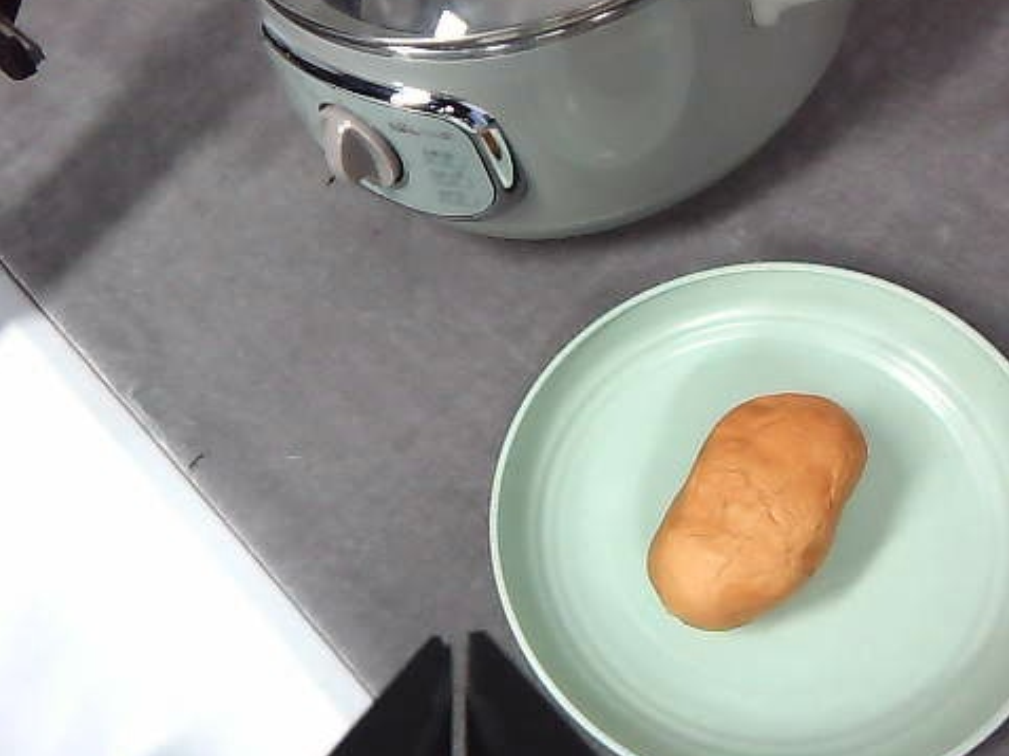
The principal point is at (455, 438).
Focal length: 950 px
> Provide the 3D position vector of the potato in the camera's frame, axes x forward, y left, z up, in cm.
(31.6, -9.7, -2.9)
